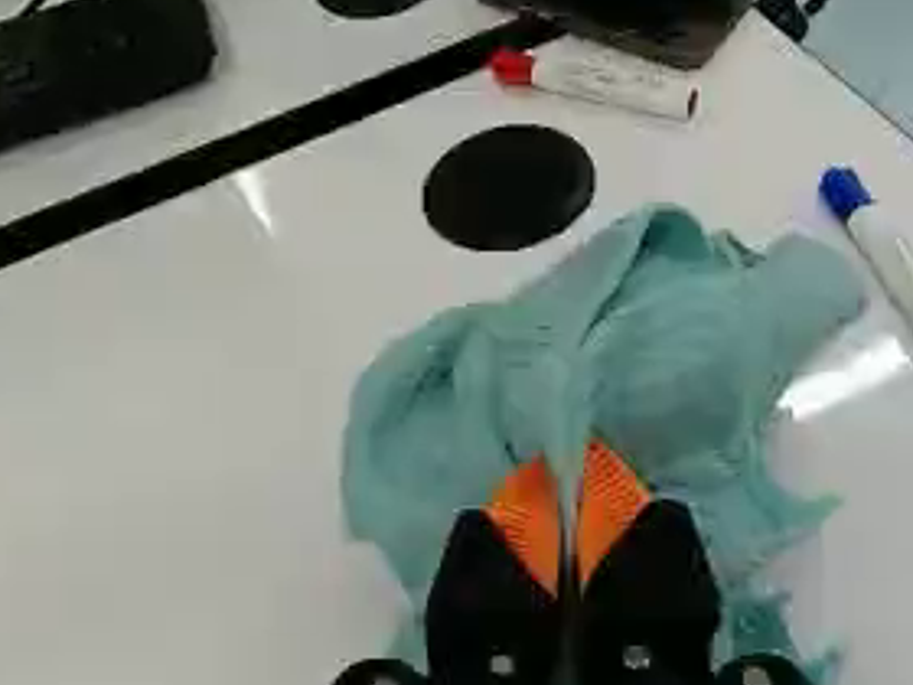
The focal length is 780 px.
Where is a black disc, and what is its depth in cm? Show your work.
Location: (507, 187)
Edge pixels: (425, 187), (591, 187)
Size in the image = 591 - 425 = 166 px
Physical size ~ 8.8 cm
Depth = focal length * physical size / size in the image = 780 * 8.8 / 166 = 41.3 cm
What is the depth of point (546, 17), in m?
0.47
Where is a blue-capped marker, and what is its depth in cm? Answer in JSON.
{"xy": [911, 288], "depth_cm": 33.2}
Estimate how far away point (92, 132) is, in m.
0.46
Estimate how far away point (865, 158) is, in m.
0.39
